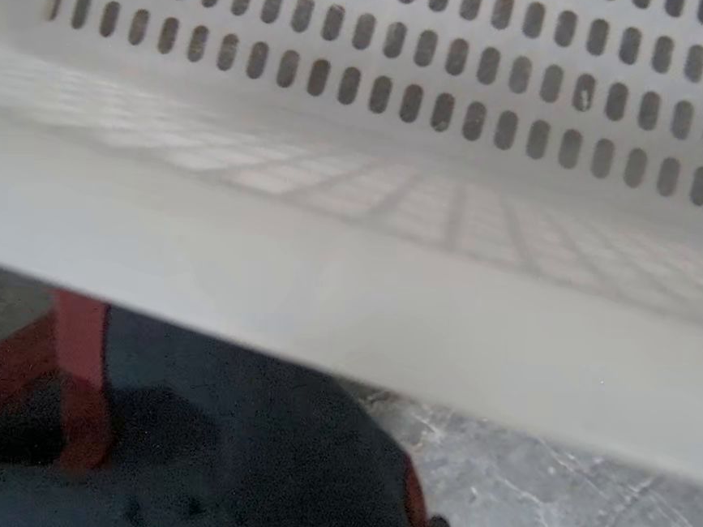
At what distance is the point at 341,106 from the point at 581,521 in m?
0.131

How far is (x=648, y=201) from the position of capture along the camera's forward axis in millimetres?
143

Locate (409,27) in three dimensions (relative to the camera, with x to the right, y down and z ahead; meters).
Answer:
(0.017, -0.065, 0.155)

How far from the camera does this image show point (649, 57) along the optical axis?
142 mm

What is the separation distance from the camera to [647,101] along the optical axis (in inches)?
5.57

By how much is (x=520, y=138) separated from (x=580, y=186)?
2.2 centimetres

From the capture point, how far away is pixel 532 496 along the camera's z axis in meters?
0.154

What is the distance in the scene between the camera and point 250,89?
0.165 meters

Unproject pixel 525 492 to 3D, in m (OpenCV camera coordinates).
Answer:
(0.050, 0.061, 0.155)

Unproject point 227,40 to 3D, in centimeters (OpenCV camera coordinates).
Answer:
(-3.7, -6.3, 16.8)

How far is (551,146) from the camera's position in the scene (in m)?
0.148

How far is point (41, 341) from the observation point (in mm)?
175

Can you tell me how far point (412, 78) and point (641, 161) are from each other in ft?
0.227

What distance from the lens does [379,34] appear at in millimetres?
157

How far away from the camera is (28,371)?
0.175 m
